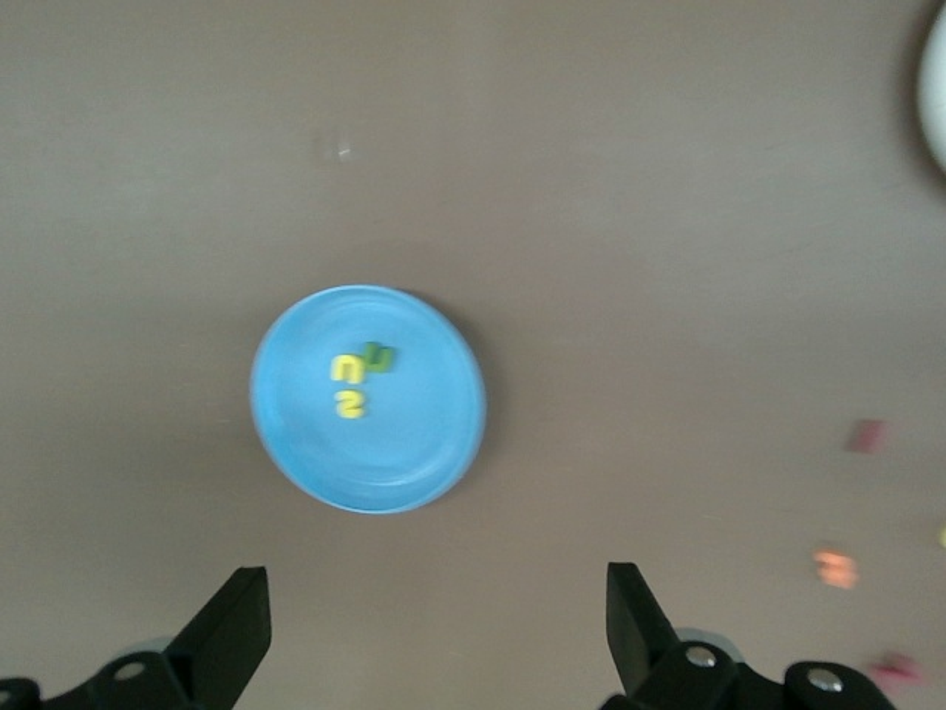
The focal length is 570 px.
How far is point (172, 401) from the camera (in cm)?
53.2
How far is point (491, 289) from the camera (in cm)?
47.4
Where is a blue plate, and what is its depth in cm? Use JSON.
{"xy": [370, 398], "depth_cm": 50.2}
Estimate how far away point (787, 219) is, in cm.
43.5
